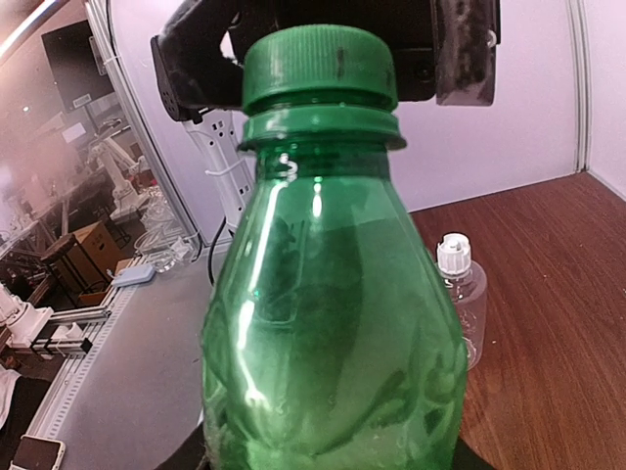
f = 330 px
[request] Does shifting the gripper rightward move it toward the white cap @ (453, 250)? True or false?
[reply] True
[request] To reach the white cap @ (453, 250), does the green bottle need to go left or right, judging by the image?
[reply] Right
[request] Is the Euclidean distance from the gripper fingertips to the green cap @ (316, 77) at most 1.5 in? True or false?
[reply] False
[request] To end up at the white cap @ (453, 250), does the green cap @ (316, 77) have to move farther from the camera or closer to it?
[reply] Farther
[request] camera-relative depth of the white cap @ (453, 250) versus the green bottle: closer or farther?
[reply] Farther
